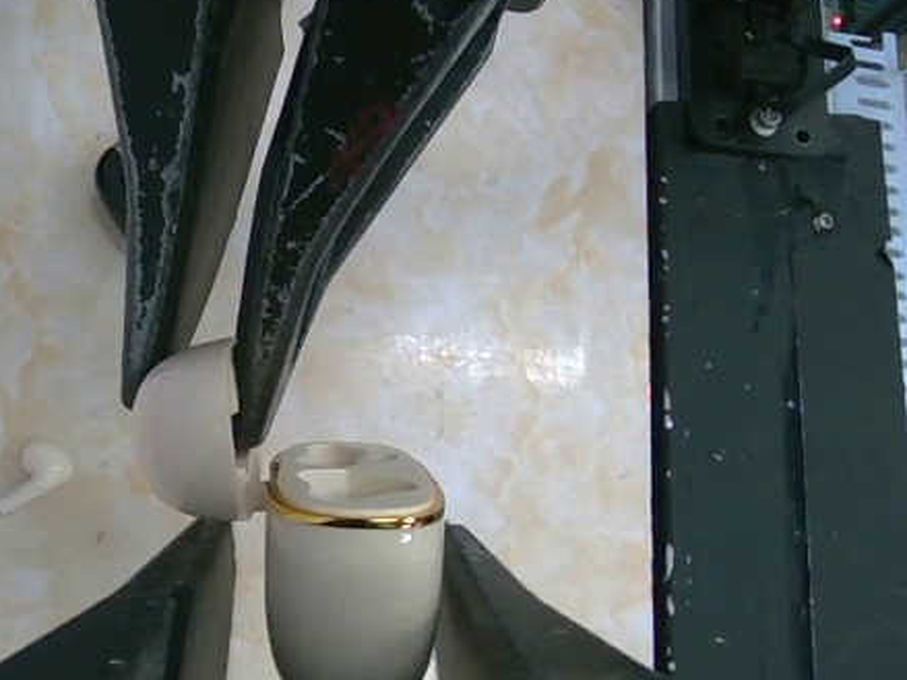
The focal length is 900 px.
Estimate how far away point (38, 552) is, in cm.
32.7
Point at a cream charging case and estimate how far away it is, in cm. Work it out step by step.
Pixel: (352, 503)
Endpoints: (198, 346), (423, 673)
Size in pixels = √((423 − 198)² + (673 − 346)²) = 397 px
Real size ≈ 5.2 cm
Distance from the camera = focal length × real size ÷ size in pixels = 900 × 5.2 ÷ 397 = 11.8 cm
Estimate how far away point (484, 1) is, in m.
0.09
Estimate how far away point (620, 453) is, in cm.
37.4
